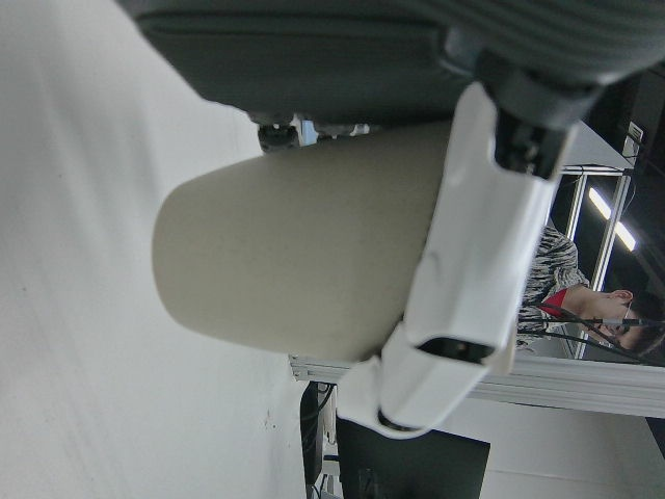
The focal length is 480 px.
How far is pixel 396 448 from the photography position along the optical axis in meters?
1.05

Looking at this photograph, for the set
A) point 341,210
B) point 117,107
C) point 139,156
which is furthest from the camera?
point 139,156

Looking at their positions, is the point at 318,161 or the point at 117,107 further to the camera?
the point at 117,107

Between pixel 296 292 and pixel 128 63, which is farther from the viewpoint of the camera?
pixel 128 63

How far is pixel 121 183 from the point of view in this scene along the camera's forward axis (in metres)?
0.29

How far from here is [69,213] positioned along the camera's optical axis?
247 millimetres

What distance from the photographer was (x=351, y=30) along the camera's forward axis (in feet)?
0.24

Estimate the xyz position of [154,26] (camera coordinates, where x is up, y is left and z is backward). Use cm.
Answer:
(3.5, 2.9, -7.7)

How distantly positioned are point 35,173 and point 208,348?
0.23m

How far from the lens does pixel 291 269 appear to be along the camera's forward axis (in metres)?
0.11

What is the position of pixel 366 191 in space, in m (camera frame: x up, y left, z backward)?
(0.013, -0.007, -0.109)

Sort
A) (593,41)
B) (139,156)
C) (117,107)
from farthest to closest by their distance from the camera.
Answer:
1. (139,156)
2. (117,107)
3. (593,41)

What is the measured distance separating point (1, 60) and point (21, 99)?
1.7 cm

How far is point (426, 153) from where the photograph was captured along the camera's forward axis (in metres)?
0.11

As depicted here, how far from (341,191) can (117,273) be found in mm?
224

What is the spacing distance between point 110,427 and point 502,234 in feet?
0.95

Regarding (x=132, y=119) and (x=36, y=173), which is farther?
(x=132, y=119)

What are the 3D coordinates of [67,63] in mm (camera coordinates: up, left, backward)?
(92, 134, -240)

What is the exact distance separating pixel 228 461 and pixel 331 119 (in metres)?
0.46

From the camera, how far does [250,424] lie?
546 mm

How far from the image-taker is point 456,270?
0.08 metres

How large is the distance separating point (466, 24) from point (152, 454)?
35.9cm

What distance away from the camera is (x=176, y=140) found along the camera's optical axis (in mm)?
348
